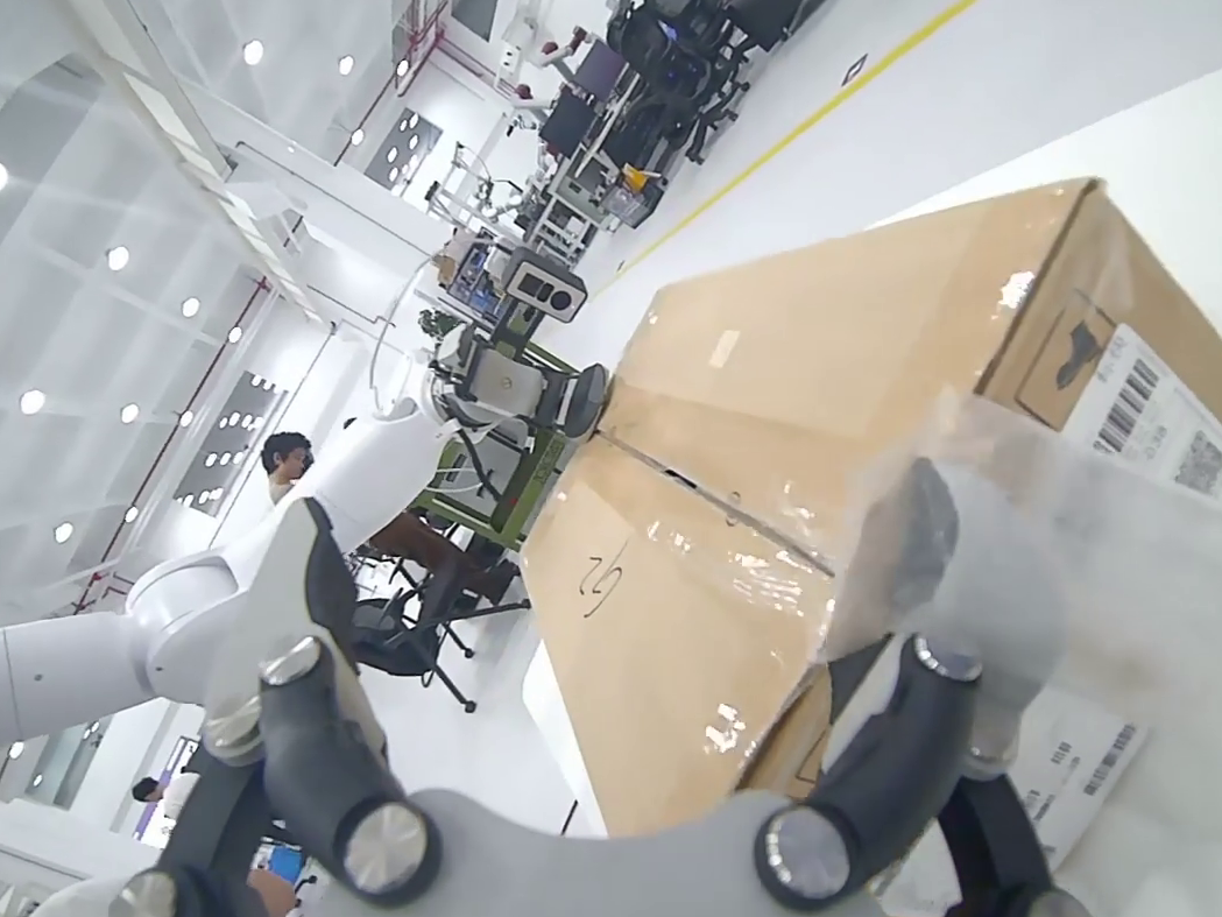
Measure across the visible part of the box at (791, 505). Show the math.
Real size ≈ 29.4 cm
Opposite edges: (548, 651), (1172, 280)
Size in pixels = √((1172 − 548)² + (651 − 280)²) = 726 px
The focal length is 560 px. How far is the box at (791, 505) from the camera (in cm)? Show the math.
Depth = focal length × real size / size in pixels = 560 × 29.4 / 726 = 22.7 cm
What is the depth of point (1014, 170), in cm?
37.9
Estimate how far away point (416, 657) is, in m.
2.383
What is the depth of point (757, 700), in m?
0.157
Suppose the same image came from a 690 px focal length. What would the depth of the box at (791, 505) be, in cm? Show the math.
Depth = focal length × real size / size in pixels = 690 × 29.4 / 726 = 27.9 cm
